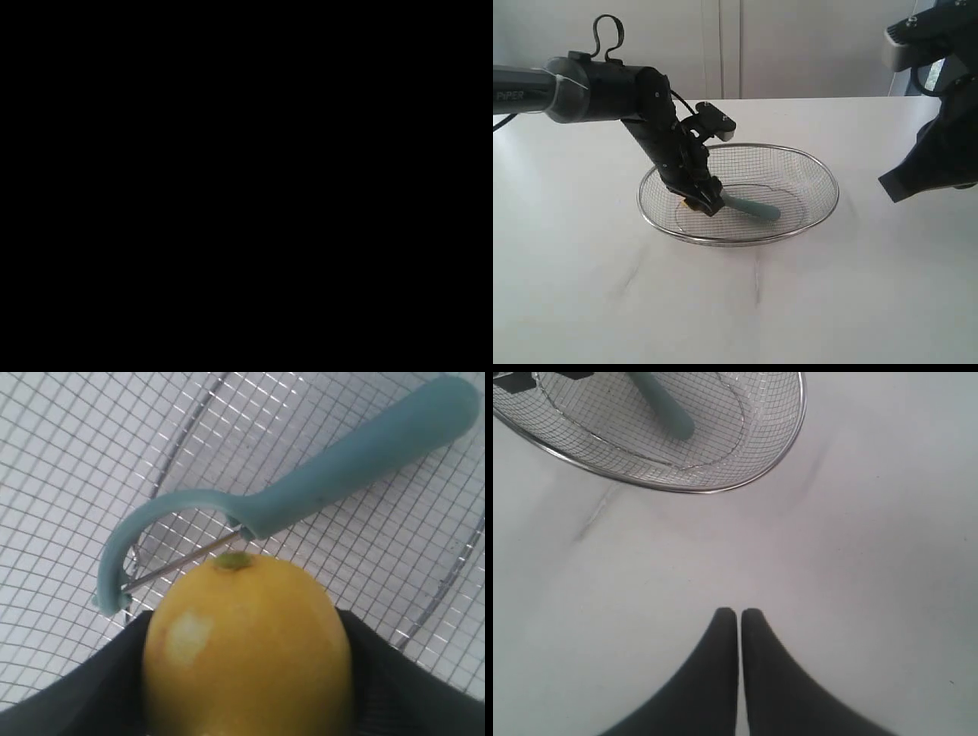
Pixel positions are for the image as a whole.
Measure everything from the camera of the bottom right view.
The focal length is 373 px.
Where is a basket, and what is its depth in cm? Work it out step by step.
Location: (792, 441)
Opposite edges: (517, 432), (798, 432)
Apparent size = 798 - 517 = 281 px
Actual size ~ 22.4 cm
Distance = focal length * actual size / apparent size = 373 * 22.4 / 281 = 29.7 cm
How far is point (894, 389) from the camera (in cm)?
41.7
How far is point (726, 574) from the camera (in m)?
0.356
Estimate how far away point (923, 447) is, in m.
0.408
